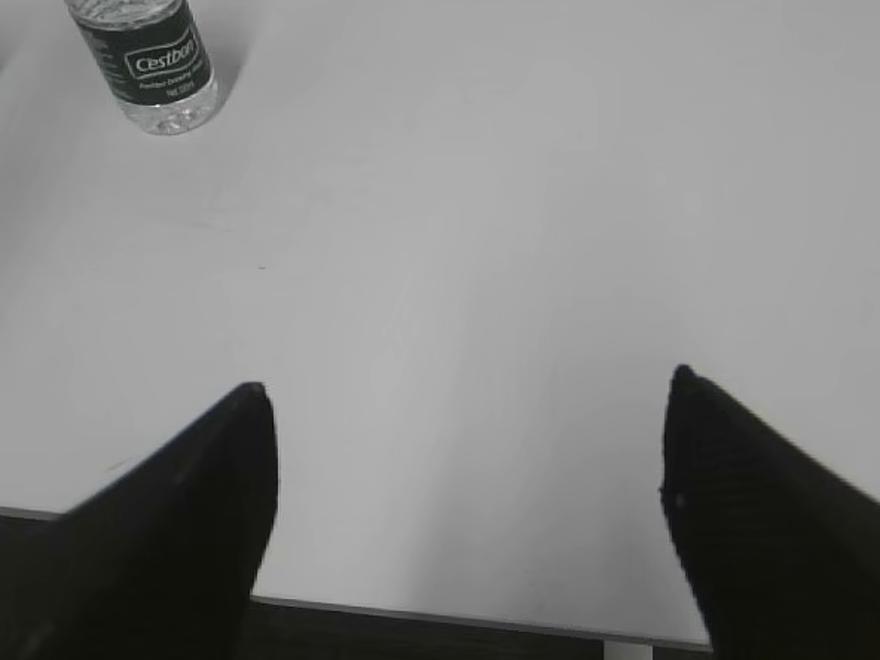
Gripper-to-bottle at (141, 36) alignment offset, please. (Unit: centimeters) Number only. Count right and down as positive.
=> [-17.2, -2.7]
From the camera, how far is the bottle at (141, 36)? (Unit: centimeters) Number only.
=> 39.6
